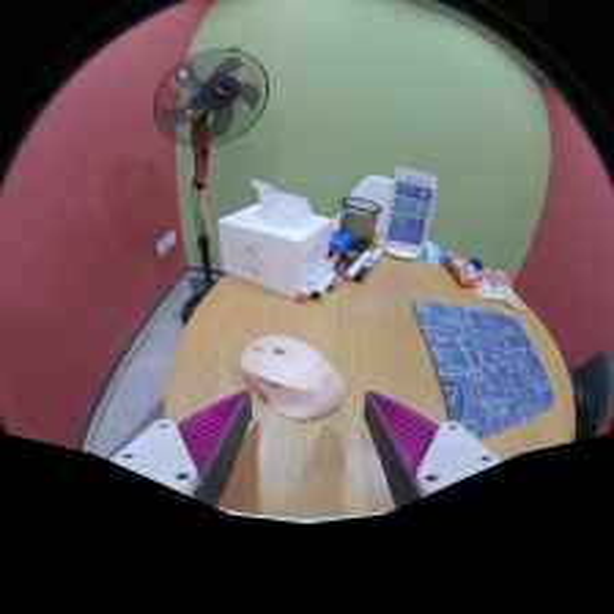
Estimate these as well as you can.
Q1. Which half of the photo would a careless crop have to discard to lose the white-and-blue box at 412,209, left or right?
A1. right

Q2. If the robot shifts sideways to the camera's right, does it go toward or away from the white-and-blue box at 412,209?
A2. toward

